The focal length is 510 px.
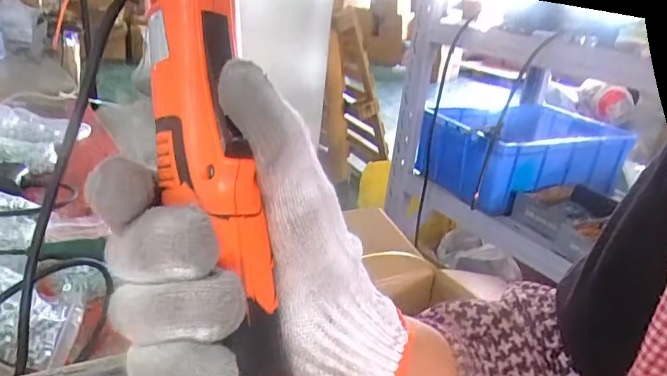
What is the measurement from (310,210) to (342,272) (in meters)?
0.027

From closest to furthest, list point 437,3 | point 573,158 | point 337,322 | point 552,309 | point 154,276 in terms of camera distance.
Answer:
point 154,276 < point 337,322 < point 552,309 < point 437,3 < point 573,158

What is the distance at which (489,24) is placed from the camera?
4.322 feet

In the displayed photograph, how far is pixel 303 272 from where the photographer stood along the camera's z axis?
19.2 cm

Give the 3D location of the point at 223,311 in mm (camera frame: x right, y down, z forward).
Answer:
(-35, 39, 159)

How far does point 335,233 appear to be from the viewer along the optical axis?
19.6 cm

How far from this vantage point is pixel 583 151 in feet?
4.631

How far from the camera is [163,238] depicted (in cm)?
16.4

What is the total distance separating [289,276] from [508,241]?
118.9cm

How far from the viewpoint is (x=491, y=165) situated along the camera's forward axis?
49.49 inches

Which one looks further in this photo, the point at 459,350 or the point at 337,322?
the point at 459,350

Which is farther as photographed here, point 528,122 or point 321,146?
point 321,146

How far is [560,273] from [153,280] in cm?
123.5

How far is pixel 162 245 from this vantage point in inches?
6.46

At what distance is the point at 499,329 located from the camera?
0.926 ft

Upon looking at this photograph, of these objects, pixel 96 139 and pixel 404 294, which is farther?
pixel 96 139

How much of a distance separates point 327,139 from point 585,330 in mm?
2481

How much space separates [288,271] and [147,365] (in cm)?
5.8

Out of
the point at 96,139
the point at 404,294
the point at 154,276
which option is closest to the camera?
the point at 154,276

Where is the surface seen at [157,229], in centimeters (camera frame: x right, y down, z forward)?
(-5.8, 1.4, 16.6)

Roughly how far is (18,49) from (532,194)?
1634mm

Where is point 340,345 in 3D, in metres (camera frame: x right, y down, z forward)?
(0.003, 0.061, 0.195)

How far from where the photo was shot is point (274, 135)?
7.03 inches
